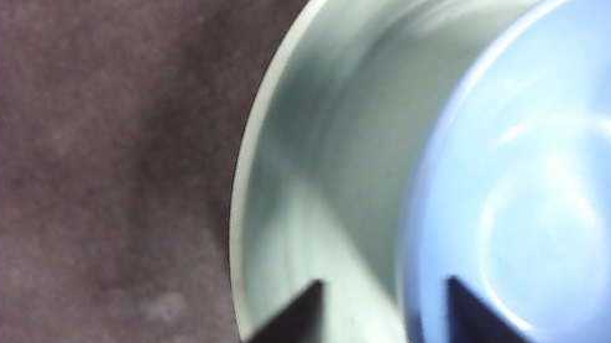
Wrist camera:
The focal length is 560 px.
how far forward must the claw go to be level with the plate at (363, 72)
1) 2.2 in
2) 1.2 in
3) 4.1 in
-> 1
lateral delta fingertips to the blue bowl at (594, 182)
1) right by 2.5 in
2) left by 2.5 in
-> 1
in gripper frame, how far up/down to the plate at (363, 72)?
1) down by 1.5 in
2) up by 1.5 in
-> 2
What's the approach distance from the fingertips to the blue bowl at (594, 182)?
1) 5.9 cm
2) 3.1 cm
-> 1
